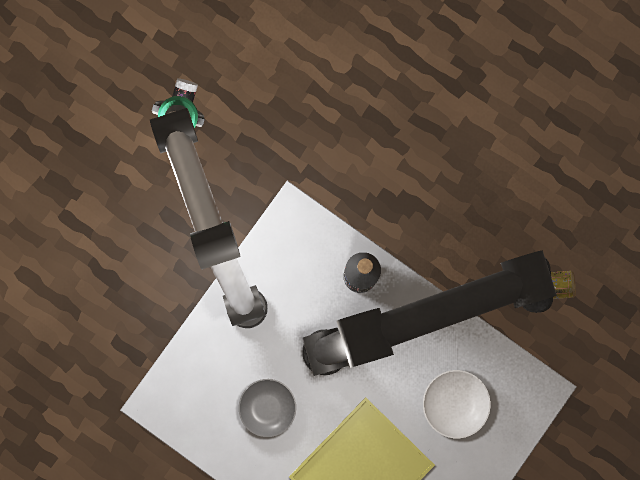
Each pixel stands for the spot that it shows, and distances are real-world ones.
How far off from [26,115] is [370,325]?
1.938 metres

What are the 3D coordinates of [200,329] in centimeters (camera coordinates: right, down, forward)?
(-26.9, 20.1, 282.0)

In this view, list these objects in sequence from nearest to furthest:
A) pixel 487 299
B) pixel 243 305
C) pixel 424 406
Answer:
1. pixel 487 299
2. pixel 243 305
3. pixel 424 406

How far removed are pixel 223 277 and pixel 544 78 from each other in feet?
5.527

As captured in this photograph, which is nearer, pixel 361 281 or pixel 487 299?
pixel 487 299

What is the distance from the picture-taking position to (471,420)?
9.159 ft

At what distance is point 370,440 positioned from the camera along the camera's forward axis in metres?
2.794

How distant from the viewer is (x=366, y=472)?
2787 mm

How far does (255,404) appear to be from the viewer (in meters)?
2.800

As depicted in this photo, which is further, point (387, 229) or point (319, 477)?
point (387, 229)

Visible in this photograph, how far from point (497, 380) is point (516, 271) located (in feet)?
2.210

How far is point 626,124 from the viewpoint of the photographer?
3.729 m

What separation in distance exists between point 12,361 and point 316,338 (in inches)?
54.13

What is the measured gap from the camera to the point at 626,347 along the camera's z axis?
12.021ft

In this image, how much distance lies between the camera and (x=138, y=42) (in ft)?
12.302

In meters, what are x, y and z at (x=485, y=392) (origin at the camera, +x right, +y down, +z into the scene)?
(0.366, 0.338, 2.777)

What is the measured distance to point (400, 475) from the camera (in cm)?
278.6

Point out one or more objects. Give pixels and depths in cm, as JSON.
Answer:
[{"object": "bottle", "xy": [362, 272], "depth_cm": 253.2}]
